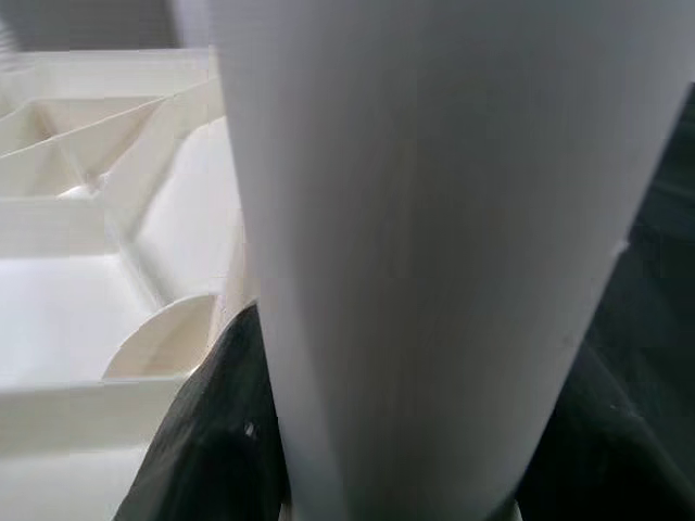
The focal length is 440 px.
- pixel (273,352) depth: 61mm
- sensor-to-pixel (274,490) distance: 60mm
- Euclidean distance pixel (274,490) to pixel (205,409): 15mm
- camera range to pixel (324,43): 48mm
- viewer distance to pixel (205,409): 58mm
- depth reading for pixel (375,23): 45mm
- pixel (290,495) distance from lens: 65mm
